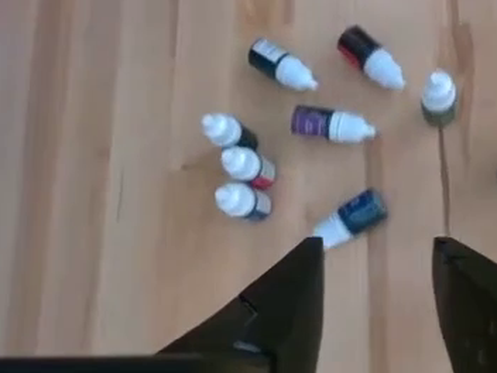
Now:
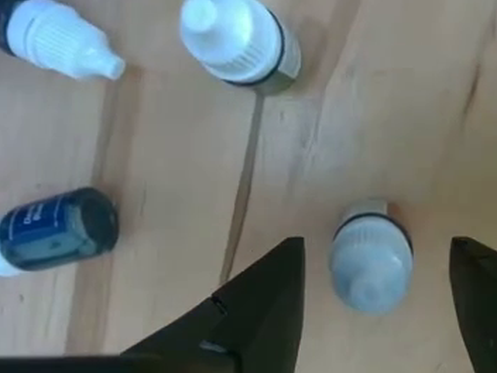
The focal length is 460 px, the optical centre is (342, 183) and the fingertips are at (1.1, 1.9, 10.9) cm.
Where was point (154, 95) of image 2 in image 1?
[388, 144]
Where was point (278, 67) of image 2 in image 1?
[453, 107]
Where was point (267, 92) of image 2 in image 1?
[444, 124]
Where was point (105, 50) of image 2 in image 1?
[369, 126]
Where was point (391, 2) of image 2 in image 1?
[488, 71]
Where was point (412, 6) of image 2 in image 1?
out of view
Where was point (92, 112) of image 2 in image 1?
[360, 159]
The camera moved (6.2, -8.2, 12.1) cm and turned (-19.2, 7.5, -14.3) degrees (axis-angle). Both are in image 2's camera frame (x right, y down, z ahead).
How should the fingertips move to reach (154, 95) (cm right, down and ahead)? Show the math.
Match in image 1: (388, 144)
Lens distortion: small
Without the rotation = (388, 144) rotated by (19.2, -7.5, 14.3) degrees = (358, -14)
Disparity in x = 358 - 154 = 204 px
Pixels from centre = 358 - 342 = 16 px
Depth = (focal length * move right - pixels from centre * move ahead) / disparity = (460 * 6.2 - 16 * 12.1) / 204 = (2852 - 193.6) / 204 = 2658.4 / 204 = 13.0 cm
Right of the camera = (x - centre x) * depth / focal length = (154 - 342) * 13.0 / 460 = -5.3 cm
Down from the camera = (y - centre y) * depth / focal length = (95 - 183) * 13.0 / 460 = -2.5 cm
From the fingertips = (right, down, depth) - fingertips = (-5.3, -2.5, 13.0) - (1.1, 1.9, 10.9) = (-6.4, -4.4, 2.1) cm
Between the fingers? no
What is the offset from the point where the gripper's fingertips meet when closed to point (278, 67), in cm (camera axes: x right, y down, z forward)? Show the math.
Match in image 1: (453, 107)
Lens distortion: small
Without the rotation = (453, 107) rotated by (19.2, -7.5, 14.3) degrees = (436, -35)
Disparity in x = 436 - 278 = 158 px
Pixels from centre = 436 - 342 = 94 px
Depth = (focal length * move right - pixels from centre * move ahead) / disparity = (460 * 6.2 - 94 * 12.1) / 158 = (2852 - 1137.4) / 158 = 1714.6 / 158 = 10.9 cm
Right of the camera = (x - centre x) * depth / focal length = (278 - 342) * 10.9 / 460 = -1.5 cm
Down from the camera = (y - centre y) * depth / focal length = (67 - 183) * 10.9 / 460 = -2.7 cm
From the fingertips = (right, down, depth) - fingertips = (-1.5, -2.7, 10.9) - (1.1, 1.9, 10.9) = (-2.6, -4.6, 0.0) cm
Between the fingers? no
